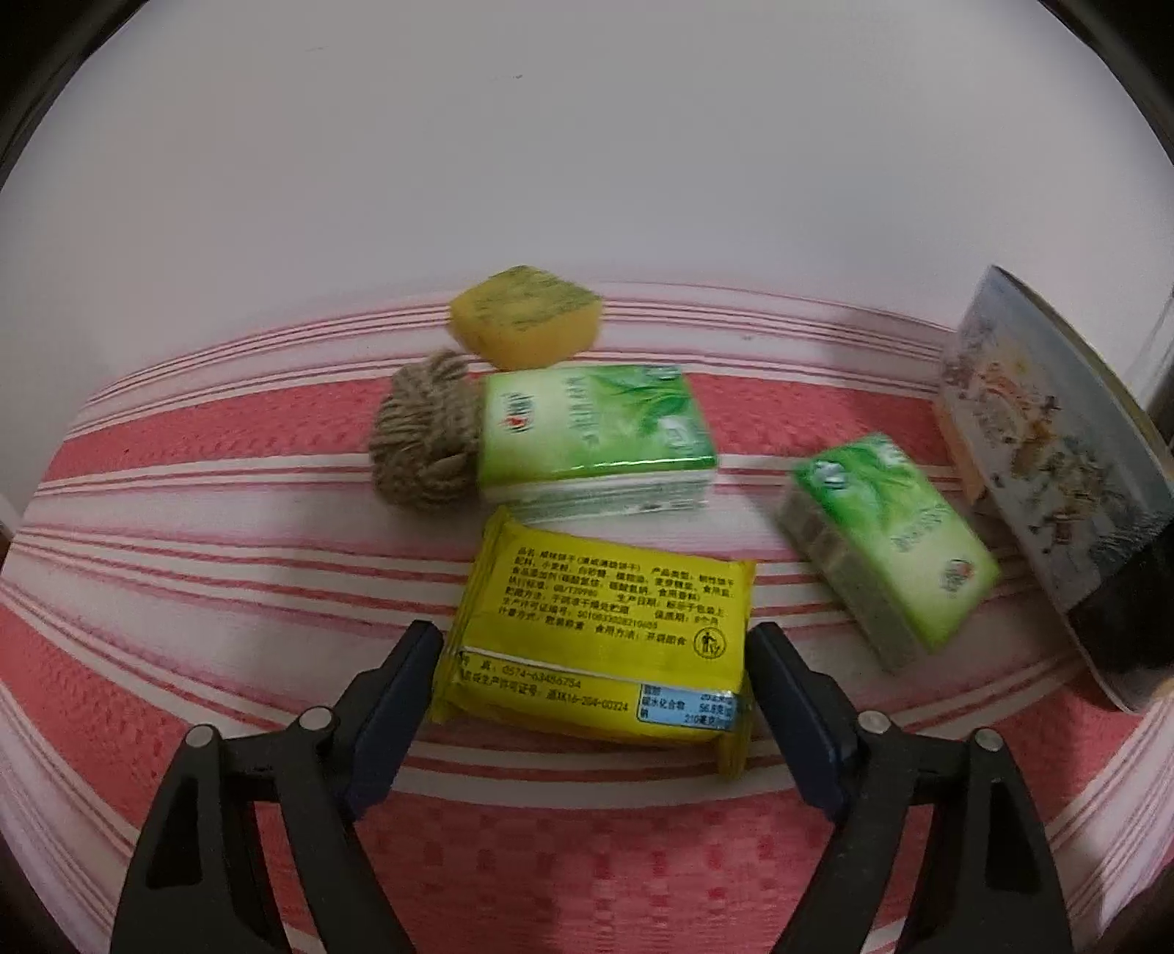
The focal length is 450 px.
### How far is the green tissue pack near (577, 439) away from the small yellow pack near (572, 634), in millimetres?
It's about 60 mm.

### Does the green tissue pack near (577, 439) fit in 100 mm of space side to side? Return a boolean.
True

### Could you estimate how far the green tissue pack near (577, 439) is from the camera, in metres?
0.136 m from the camera.

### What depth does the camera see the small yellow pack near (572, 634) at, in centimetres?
I'd estimate 10.2 cm.

